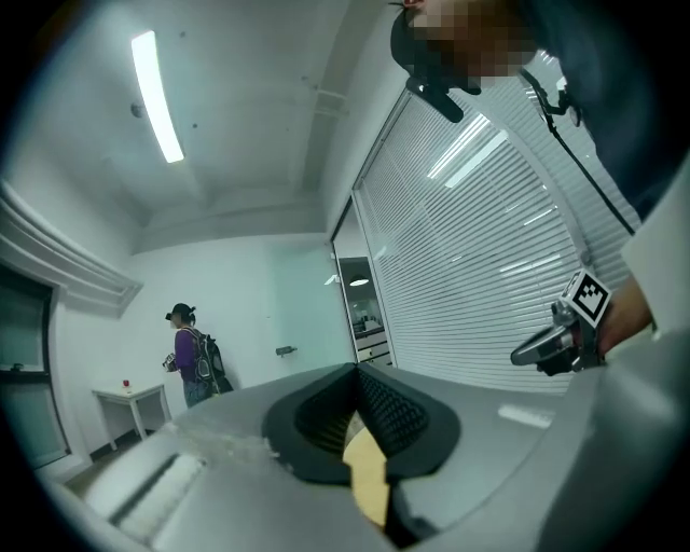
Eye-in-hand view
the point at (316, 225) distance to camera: 2.29 meters.
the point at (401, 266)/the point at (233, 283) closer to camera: The point at (401, 266).
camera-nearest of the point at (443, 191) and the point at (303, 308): The point at (443, 191).
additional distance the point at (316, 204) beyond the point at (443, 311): 1.69 meters.
